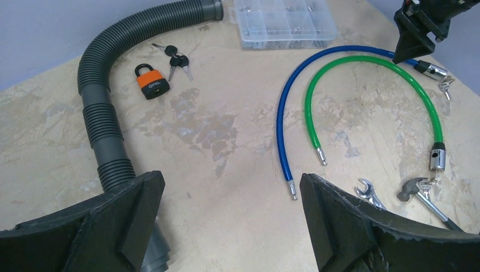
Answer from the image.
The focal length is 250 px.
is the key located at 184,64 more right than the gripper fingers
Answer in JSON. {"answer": false}
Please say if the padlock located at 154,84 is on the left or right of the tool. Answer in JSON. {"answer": "left"}
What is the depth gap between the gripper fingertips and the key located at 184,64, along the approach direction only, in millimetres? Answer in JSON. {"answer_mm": 335}
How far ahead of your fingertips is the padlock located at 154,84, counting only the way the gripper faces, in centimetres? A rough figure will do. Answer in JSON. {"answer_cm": 27}
